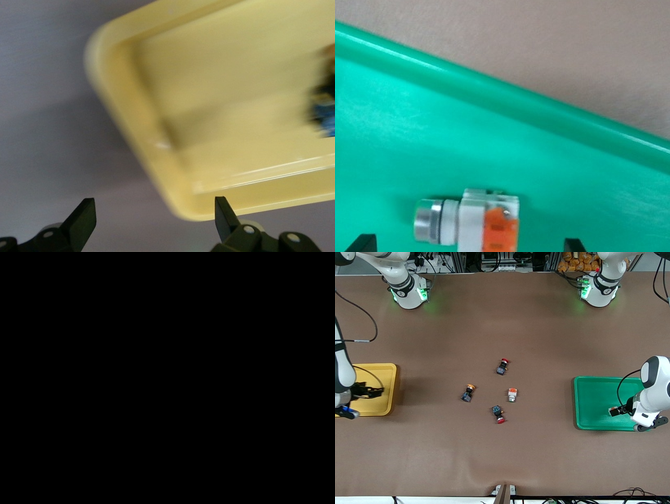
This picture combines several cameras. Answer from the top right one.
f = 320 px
Quick one: depth of the white-bodied button at (467, 227) in inches? Just the number. Answer: 7.1
How far off is the white-bodied button at (467, 227) from the spot at (347, 87) in inches? Just the number. Answer: 4.5
Say the depth of the spot at (391, 32). Measure in inches. Just the number. Answer: 7.5
how far away is the spot at (559, 48) from the camera in this shot
Measure in inches. Just the number. Answer: 7.7
How far is the spot at (564, 196) from me, looking through this camera in inches? Just the number. Answer: 8.2
The spot at (471, 109) closer than 4.2 inches to the lens? Reply YES or NO. Answer: NO
distance the spot at (559, 48) and the spot at (391, 32)
Measure in inches. Just the number. Answer: 4.0
